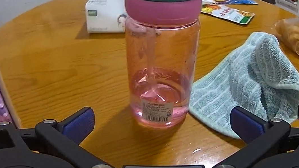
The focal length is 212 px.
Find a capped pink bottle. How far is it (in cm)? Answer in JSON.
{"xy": [161, 39], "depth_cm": 17.8}
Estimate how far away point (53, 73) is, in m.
0.311
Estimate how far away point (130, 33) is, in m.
0.188
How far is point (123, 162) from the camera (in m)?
0.196
